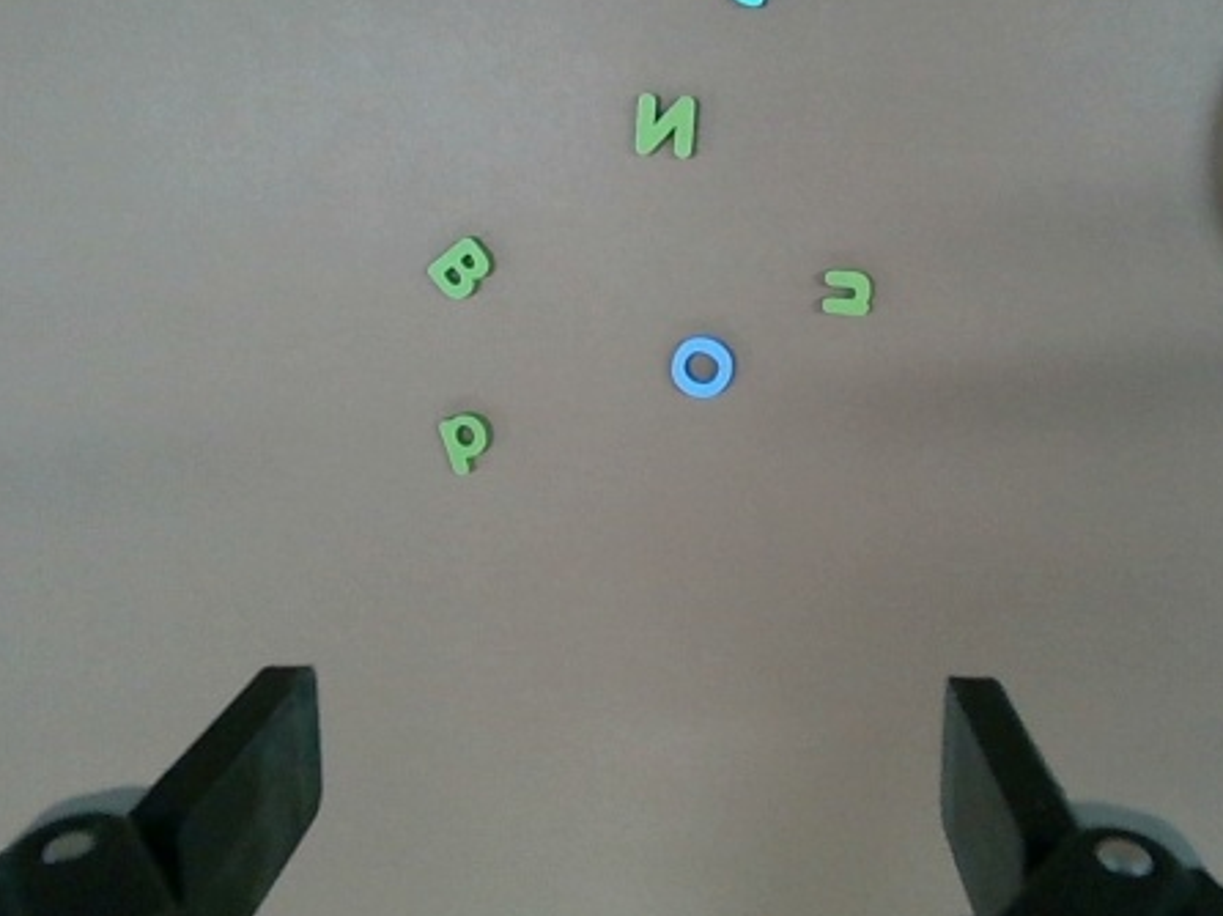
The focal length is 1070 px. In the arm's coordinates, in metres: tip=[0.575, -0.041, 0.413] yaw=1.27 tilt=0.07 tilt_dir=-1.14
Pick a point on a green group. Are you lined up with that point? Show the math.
Green group: pixel (670, 124)
Spot straight below the gripper: (723, 337)
Gap right in the image ≈ -0.025 m
Gap up in the image ≈ 0.113 m
Image right, in the arm's axes = (cos(yaw), sin(yaw)) = (cos(1.27), sin(1.27)) = (0.296, 0.955)
Image up, in the arm's axes = (-sin(yaw), cos(yaw)) = (-0.955, 0.296)
Move = gap right × image right + gap up × image up = -0.025 × (0.296, 0.955) + 0.113 × (-0.955, 0.296) = (-0.115, 0.010) m
New position = tip + move = (0.575, -0.041) + (-0.115, 0.010) = (0.460, -0.031) m
Distance to move = √((-0.115)² + 0.010²) = 0.115 m
Lined up (within 0.02 m)? 0.115 ≥ 0.02, so no
